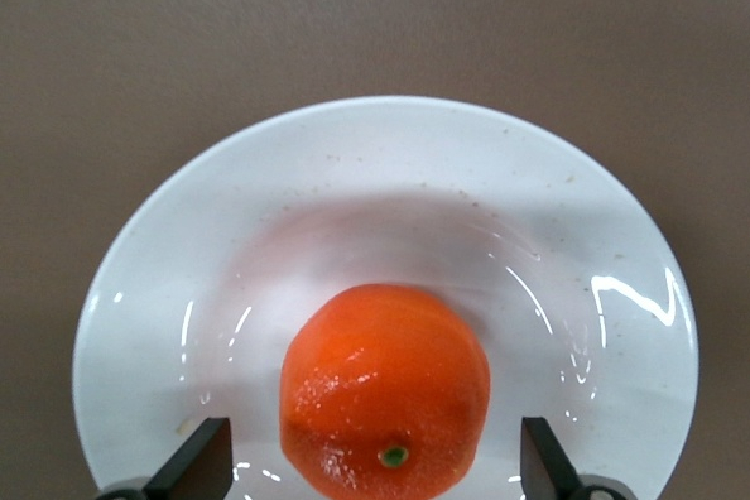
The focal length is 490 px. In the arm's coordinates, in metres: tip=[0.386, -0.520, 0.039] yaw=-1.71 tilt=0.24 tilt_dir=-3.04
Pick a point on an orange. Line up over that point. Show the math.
Orange: pixel (385, 395)
Spot straight below the gripper: (377, 427)
Offset right in the image ≈ 0.003 m
Offset up in the image ≈ 0.022 m
Image right, in the arm's axes = (cos(yaw), sin(yaw)) = (cos(-1.71), sin(-1.71)) = (-0.139, -0.990)
Image up, in the arm's axes = (-sin(yaw), cos(yaw)) = (0.990, -0.139)
Move = offset right * image right + offset up * image up = 0.003 * (-0.139, -0.990) + 0.022 * (0.990, -0.139) = (0.021, -0.006) m
New position = tip + move = (0.386, -0.520) + (0.021, -0.006) = (0.407, -0.526) m
Length of the move = sqrt(0.021^2 + (-0.006)^2) = 0.022 m
Lined up already (within 0.02 m)? 0.022 >= 0.02, so no
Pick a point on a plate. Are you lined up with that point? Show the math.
Plate: pixel (404, 187)
Spot straight below the gripper: (377, 427)
Offset right in the image ≈ 0.013 m
Offset up in the image ≈ 0.075 m
Image right, in the arm's axes = (cos(yaw), sin(yaw)) = (cos(-1.71), sin(-1.71)) = (-0.139, -0.990)
Image up, in the arm's axes = (-sin(yaw), cos(yaw)) = (0.990, -0.139)
Move = offset right * image right + offset up * image up = 0.013 * (-0.139, -0.990) + 0.075 * (0.990, -0.139) = (0.072, -0.023) m
New position = tip + move = (0.386, -0.520) + (0.072, -0.023) = (0.458, -0.543) m
Length of the move = sqrt(0.072^2 + (-0.023)^2) = 0.076 m
Lined up (within 0.02 m)? 0.076 >= 0.02, so no
